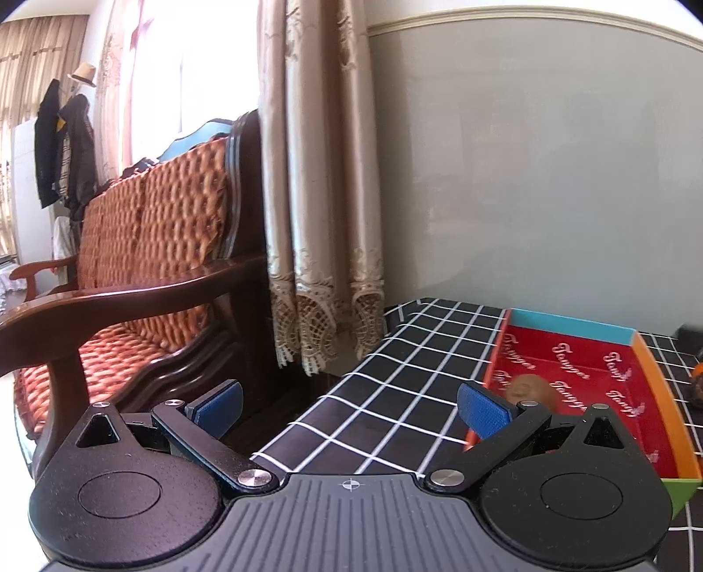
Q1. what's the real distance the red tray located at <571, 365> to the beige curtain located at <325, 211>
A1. 428 millimetres

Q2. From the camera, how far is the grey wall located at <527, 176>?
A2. 449 millimetres

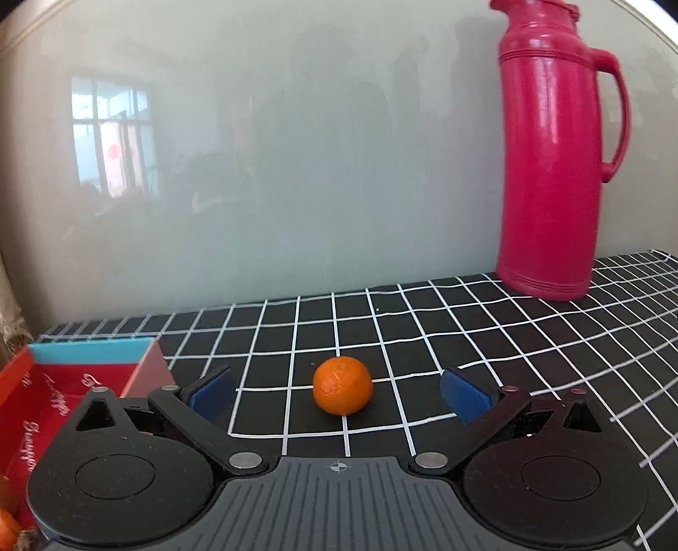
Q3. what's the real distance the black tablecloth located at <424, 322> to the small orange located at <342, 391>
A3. 134 millimetres

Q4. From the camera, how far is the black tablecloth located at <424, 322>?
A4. 292 millimetres

